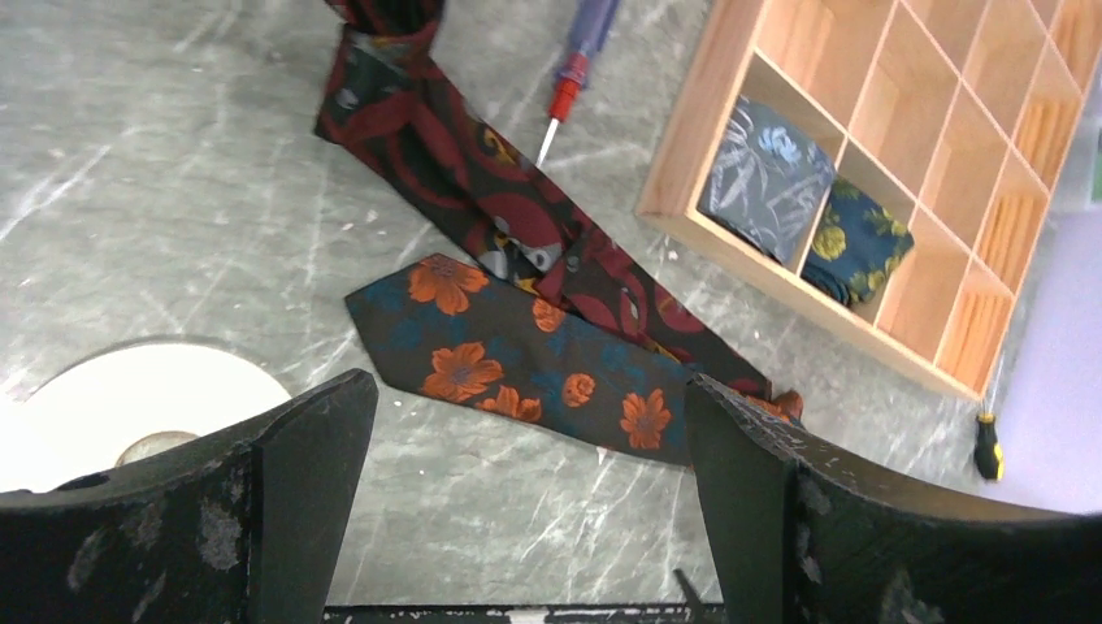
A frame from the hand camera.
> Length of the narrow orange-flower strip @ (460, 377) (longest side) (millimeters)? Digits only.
44
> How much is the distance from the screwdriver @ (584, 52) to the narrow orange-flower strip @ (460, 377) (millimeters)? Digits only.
196
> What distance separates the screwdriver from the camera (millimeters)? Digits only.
316
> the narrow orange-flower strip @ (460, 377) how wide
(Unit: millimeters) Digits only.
30
